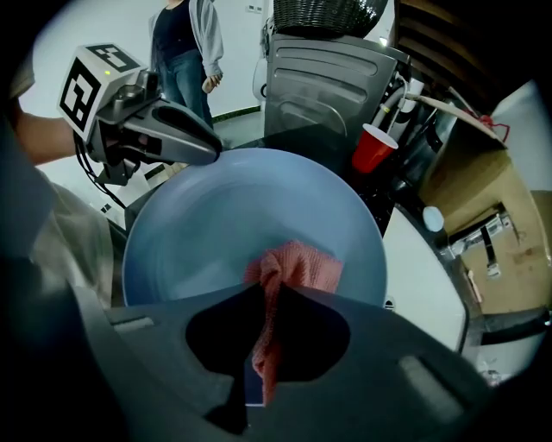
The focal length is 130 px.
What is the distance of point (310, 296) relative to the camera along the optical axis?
0.231ft

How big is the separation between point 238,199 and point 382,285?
0.605 feet

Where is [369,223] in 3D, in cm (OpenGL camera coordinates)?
(10.6, -0.6, -12.4)

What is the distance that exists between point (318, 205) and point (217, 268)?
141 millimetres

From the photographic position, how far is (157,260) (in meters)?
0.111

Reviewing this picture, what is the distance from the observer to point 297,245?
0.121 m

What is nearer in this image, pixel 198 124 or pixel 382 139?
pixel 198 124

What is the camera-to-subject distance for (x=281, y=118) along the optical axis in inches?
21.51

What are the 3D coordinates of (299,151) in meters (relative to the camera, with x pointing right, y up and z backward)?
(0.053, 0.129, -0.235)

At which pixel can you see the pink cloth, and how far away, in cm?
(293, 270), 11.2 cm

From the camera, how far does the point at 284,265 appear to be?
111 mm

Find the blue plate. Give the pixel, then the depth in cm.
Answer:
(225, 225), 14.7 cm

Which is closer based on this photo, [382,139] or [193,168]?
[193,168]

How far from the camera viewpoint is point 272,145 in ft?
0.777

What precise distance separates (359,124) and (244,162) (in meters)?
0.439

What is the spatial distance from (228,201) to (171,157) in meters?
0.083

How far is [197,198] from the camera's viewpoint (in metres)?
0.150

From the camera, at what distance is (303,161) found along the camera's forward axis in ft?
0.532

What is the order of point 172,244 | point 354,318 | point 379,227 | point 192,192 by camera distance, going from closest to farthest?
point 354,318, point 172,244, point 192,192, point 379,227
